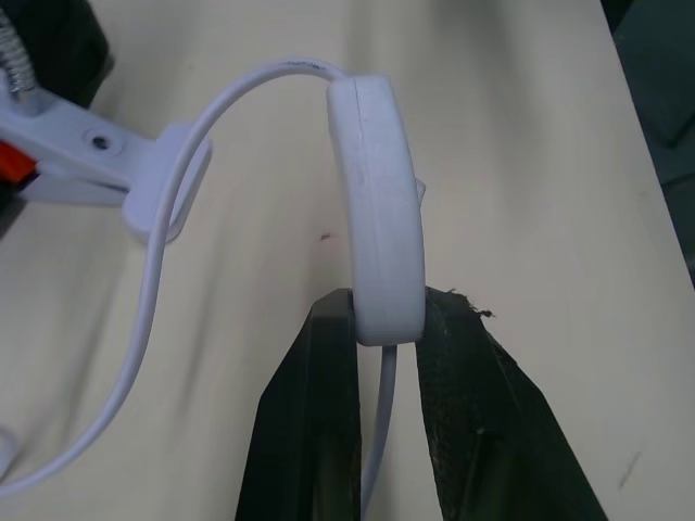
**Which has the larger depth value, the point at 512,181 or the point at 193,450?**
point at 512,181

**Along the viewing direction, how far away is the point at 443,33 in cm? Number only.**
27.6

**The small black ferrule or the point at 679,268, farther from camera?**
Not visible.

